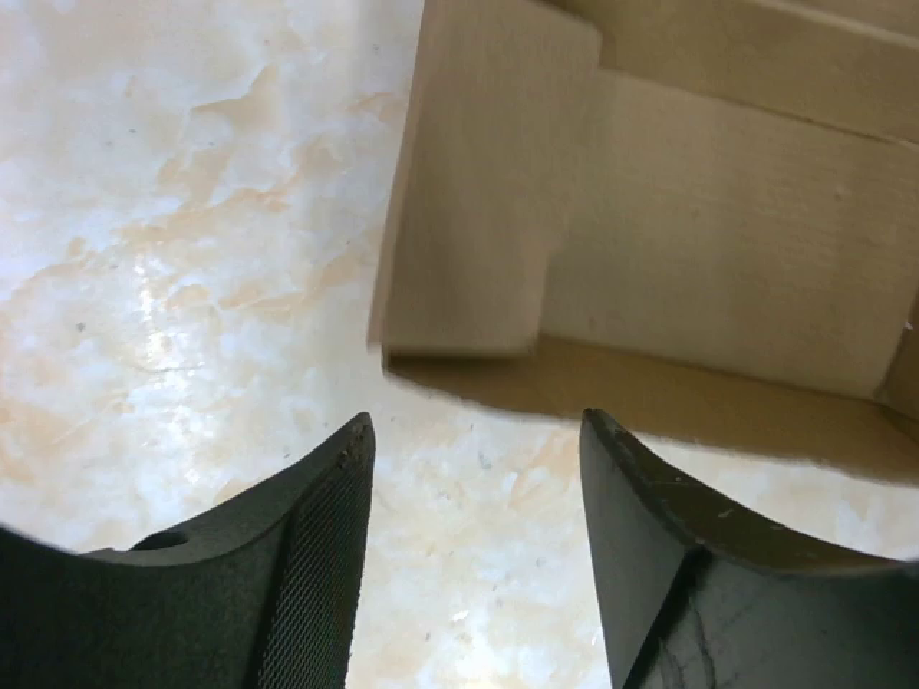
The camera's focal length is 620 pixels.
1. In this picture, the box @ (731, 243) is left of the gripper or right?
Right.
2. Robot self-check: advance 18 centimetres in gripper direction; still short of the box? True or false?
False.
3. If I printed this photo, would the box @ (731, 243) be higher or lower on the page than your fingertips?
Higher.
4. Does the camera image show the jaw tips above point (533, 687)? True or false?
True.
